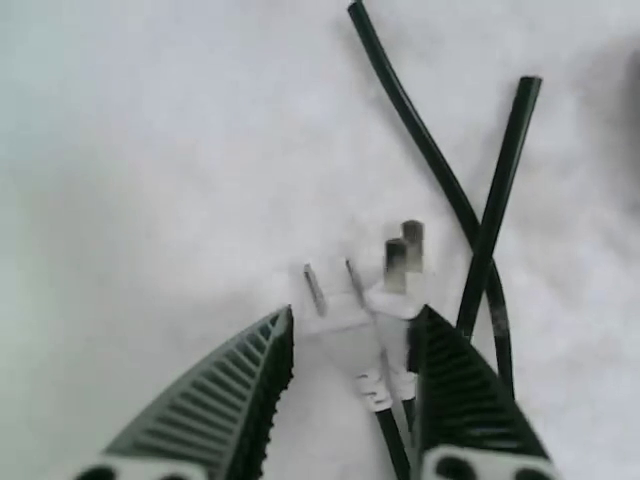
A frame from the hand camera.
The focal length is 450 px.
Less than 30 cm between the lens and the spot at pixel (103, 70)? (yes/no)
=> yes
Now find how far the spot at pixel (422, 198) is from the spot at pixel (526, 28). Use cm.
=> Around 5 cm, point to point.
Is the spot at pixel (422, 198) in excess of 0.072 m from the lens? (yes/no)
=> yes
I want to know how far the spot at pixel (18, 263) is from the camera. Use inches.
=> Roughly 6 in.
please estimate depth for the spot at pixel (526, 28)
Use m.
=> 0.11 m.
